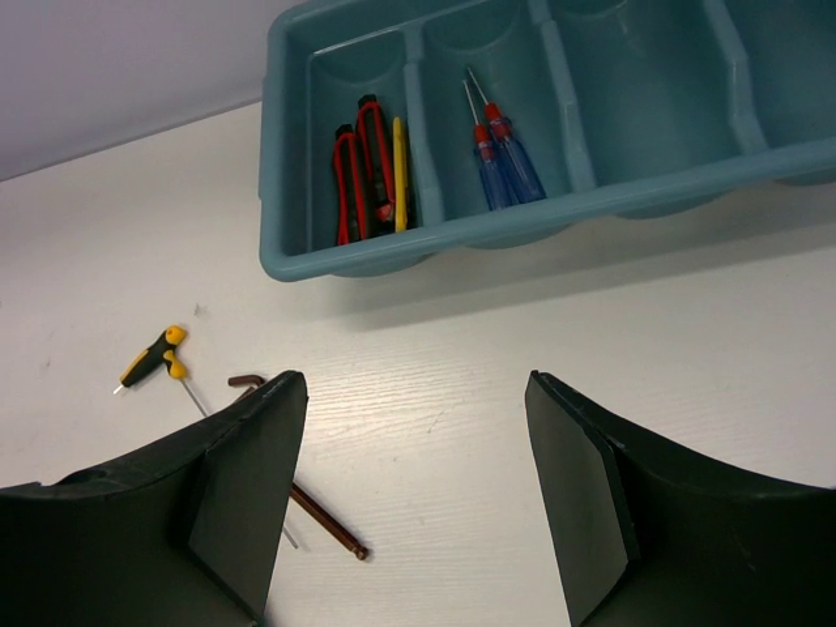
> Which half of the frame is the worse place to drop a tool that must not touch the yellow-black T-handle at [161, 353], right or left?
left
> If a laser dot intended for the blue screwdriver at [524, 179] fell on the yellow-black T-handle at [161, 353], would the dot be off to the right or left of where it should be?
left
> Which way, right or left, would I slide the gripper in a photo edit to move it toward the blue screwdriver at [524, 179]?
right
